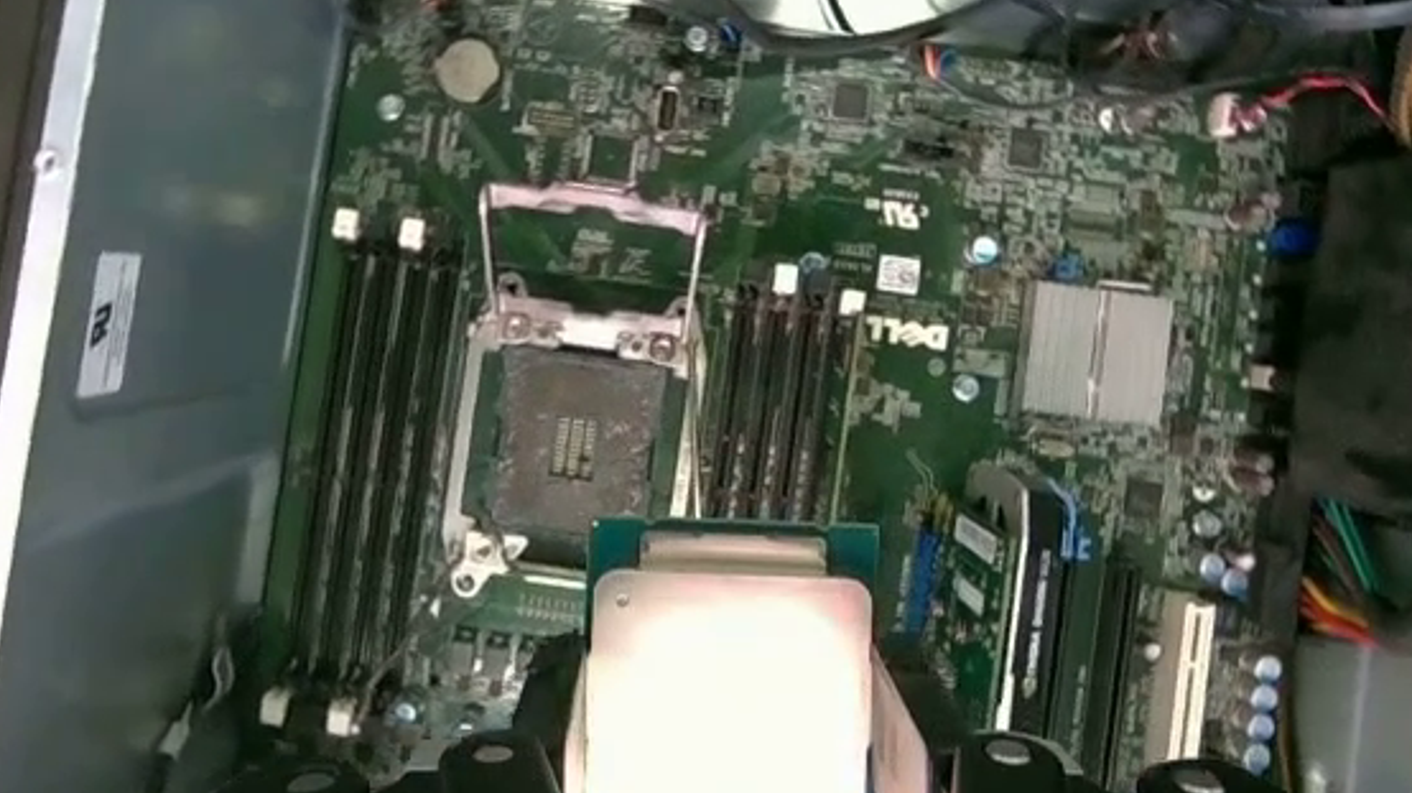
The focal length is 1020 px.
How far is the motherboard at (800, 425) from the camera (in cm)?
32.1
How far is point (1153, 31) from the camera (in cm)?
31.4
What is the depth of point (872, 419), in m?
0.32
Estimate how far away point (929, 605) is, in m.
0.30
